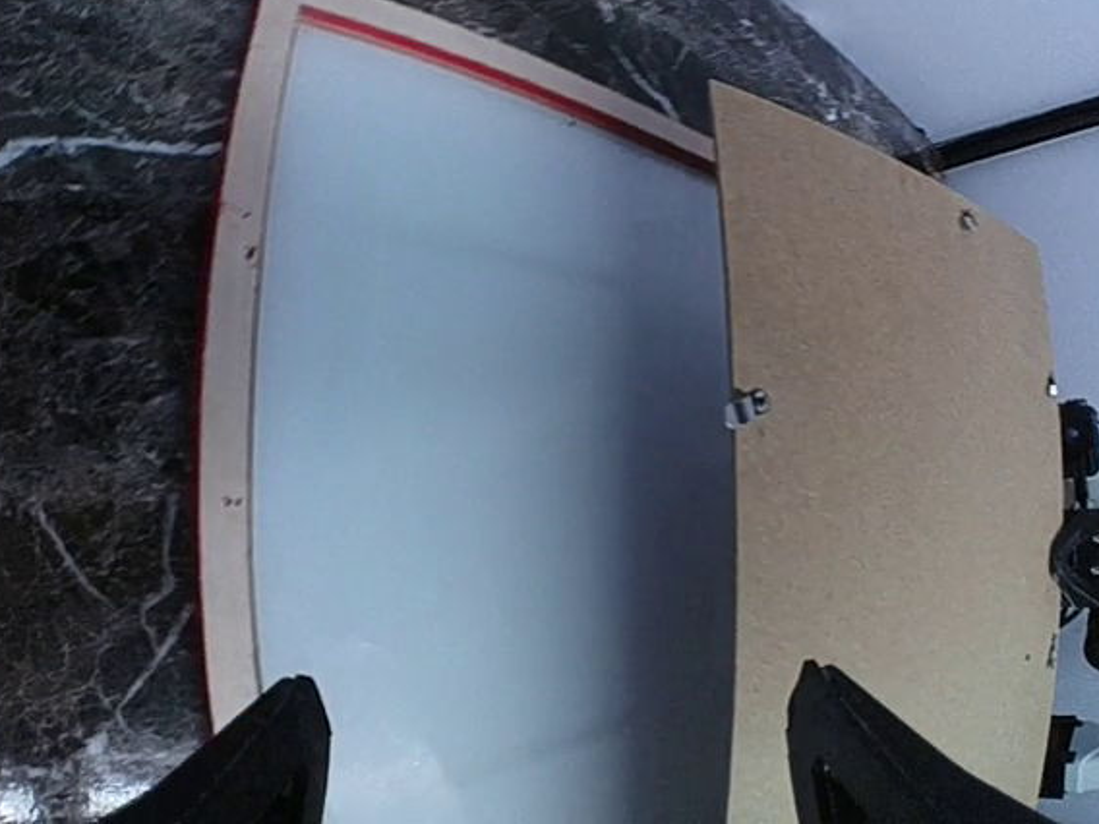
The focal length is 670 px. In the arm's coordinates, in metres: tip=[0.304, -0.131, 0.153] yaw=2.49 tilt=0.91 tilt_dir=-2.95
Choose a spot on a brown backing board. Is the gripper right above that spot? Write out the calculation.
Brown backing board: pixel (898, 474)
Going straight down, the gripper lands at: (287, 602)
Error right in the image ≈ 0.202 m
Error up in the image ≈ 0.037 m
Image right, in the arm's axes = (cos(yaw), sin(yaw)) = (cos(2.49), sin(2.49)) = (-0.795, 0.606)
Image up, in the arm's axes = (-sin(yaw), cos(yaw)) = (-0.606, -0.795)
Move = error right × image right + error up × image up = 0.202 × (-0.795, 0.606) + 0.037 × (-0.606, -0.795) = (-0.183, 0.093) m
Goal = tip + move = (0.304, -0.131) + (-0.183, 0.093) = (0.121, -0.038) m
Length of the move = √((-0.183)² + 0.093²) = 0.205 m
Lined up (within 0.02 m)? 0.205 ≥ 0.02, so no
